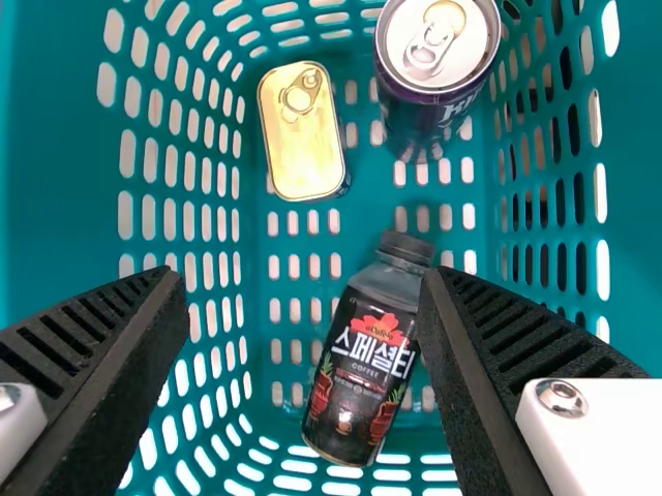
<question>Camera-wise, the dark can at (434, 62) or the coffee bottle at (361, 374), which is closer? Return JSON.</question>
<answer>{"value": "dark can"}</answer>
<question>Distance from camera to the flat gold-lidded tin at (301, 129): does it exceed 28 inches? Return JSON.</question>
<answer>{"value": false}</answer>
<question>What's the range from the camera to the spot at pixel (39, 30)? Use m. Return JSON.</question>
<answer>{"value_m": 0.169}</answer>
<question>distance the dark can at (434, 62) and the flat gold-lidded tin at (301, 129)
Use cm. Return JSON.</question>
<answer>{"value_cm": 13.3}</answer>
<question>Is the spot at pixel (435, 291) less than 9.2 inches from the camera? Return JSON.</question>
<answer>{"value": true}</answer>
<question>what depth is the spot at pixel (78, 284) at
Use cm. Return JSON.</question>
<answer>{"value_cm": 18.2}</answer>
